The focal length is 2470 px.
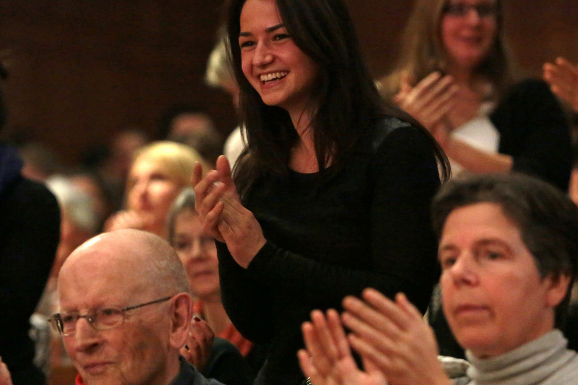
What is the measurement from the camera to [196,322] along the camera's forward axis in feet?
17.7

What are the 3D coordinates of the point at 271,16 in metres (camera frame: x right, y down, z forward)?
(-0.03, -0.35, 4.84)

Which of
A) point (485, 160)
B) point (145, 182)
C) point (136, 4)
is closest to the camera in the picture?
point (485, 160)

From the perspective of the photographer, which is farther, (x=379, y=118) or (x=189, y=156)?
(x=189, y=156)

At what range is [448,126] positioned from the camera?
6.65 metres

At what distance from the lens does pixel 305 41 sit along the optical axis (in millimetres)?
4756

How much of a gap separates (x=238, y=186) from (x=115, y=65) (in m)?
9.60

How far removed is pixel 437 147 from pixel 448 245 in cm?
126

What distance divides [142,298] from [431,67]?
8.49 ft

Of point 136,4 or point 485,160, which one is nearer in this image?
point 485,160

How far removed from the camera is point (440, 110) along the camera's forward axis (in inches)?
246

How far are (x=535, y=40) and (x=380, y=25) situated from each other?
1375 millimetres

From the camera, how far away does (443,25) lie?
6940mm

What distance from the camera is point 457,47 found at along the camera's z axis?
6.88 meters

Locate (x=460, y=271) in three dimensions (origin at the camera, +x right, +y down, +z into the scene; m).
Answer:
(0.24, 0.11, 3.51)

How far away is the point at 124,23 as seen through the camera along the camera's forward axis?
14.6 metres

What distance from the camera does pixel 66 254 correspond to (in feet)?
29.3

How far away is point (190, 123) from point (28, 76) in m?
2.46

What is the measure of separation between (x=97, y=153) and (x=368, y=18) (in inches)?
78.4

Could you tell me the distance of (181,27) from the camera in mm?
15066

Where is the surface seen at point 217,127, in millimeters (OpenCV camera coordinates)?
(-435, -399, 15059)

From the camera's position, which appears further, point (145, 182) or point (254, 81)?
point (145, 182)

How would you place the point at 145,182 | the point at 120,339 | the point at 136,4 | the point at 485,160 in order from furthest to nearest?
the point at 136,4 > the point at 145,182 > the point at 485,160 > the point at 120,339
